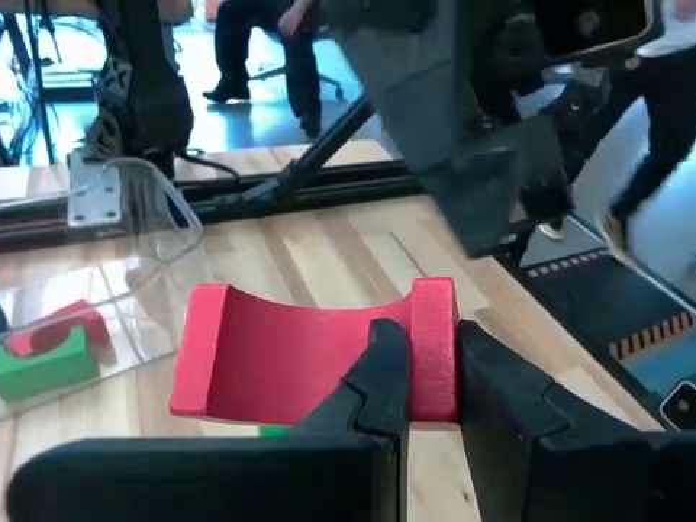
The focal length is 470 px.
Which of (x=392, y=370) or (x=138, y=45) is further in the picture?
(x=138, y=45)

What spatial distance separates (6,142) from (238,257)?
1614mm

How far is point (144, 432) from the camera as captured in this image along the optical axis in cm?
35.4

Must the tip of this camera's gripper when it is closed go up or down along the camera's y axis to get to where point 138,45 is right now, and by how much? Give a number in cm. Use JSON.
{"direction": "up", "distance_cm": 21.2}

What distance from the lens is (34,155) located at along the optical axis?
175.4 cm

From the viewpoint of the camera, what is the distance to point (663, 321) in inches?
64.37

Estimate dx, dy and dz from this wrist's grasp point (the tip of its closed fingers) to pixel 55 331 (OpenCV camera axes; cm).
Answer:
(-24.1, 3.4, 26.6)

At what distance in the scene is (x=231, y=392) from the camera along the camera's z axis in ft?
0.350

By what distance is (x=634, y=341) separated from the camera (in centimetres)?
154.1

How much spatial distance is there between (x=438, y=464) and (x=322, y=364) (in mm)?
276

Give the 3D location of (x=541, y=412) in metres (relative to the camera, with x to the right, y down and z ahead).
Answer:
(0.027, 0.021, 0.063)

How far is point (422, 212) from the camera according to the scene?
63.1 cm

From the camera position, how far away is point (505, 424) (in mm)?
69

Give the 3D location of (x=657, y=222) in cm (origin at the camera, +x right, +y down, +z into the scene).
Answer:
(155.7, -19.4, 222.9)

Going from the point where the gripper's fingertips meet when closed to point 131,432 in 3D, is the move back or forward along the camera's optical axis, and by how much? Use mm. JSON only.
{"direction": "forward", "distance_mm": 245}

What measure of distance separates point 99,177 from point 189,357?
0.531 m

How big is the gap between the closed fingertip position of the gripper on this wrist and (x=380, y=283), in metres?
0.399

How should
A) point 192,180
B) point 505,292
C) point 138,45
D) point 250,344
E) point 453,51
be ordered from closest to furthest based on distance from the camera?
point 250,344
point 453,51
point 138,45
point 505,292
point 192,180

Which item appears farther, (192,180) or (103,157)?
(192,180)

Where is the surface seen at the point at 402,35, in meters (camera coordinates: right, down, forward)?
(0.019, -0.076, 0.158)

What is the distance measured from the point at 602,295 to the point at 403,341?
75.34 inches

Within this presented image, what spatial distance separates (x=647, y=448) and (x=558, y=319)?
48.7cm

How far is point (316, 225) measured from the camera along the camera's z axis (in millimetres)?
584

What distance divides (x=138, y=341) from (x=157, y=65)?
0.254 meters

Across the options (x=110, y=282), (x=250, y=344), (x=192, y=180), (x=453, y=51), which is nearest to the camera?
(x=250, y=344)

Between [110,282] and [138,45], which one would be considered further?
[110,282]

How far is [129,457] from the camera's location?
0.037m
